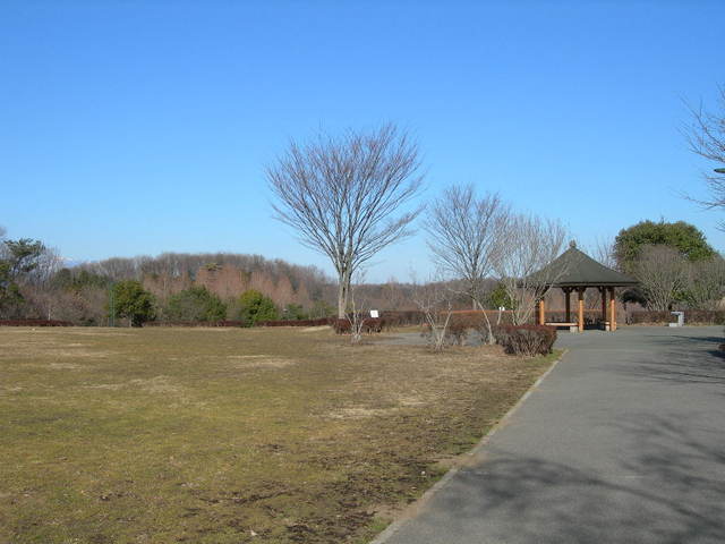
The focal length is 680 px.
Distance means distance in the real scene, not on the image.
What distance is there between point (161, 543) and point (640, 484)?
3503 mm

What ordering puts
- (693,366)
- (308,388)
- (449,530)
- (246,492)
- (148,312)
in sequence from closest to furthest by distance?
(449,530) → (246,492) → (308,388) → (693,366) → (148,312)

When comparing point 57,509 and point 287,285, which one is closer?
point 57,509

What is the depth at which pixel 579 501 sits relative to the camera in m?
4.79

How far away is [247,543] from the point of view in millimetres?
4102

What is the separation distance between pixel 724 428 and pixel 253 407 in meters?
5.75

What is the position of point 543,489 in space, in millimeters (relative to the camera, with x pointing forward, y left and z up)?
(5141, -1358, -1631)

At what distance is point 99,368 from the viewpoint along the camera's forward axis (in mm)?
14000

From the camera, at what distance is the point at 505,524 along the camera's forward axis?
4.34m

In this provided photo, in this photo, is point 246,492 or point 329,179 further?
point 329,179

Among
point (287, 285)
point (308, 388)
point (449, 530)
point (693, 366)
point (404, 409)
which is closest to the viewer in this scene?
point (449, 530)

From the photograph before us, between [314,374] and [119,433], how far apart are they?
21.6 ft

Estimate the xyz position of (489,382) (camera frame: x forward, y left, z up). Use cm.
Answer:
(1246, -232, -201)

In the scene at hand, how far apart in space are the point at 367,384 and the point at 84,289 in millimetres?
41280

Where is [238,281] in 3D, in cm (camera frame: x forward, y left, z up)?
(6175, 1120, -87)

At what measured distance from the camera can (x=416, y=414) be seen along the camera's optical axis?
29.5 feet

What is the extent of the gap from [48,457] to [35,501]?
55.5 inches

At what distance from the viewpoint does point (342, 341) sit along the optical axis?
24281mm

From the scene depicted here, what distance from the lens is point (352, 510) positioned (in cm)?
479

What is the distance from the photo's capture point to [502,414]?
8.84m

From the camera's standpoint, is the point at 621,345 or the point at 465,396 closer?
the point at 465,396

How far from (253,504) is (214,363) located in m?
11.1

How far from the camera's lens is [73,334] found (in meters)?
26.6
